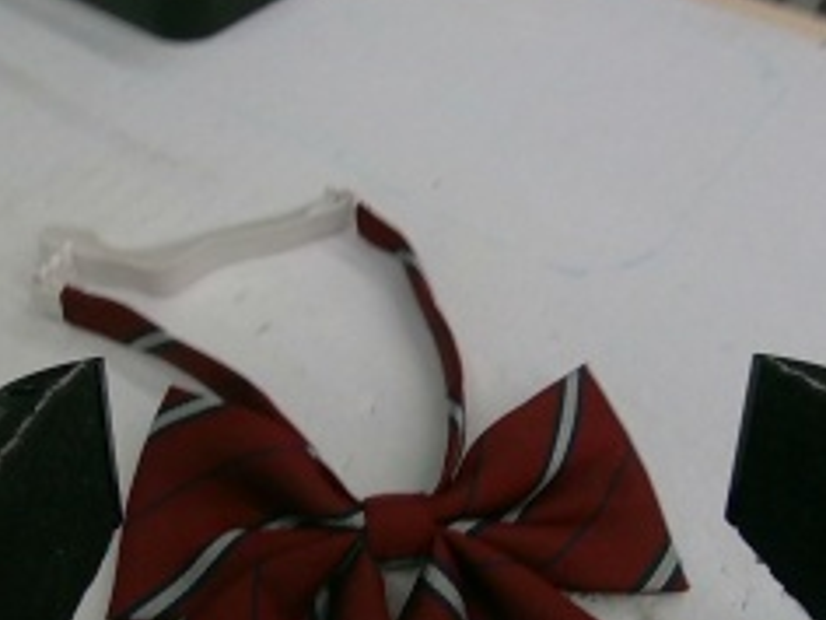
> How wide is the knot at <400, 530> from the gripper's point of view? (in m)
0.016 m
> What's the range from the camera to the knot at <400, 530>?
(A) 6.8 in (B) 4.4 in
(A)
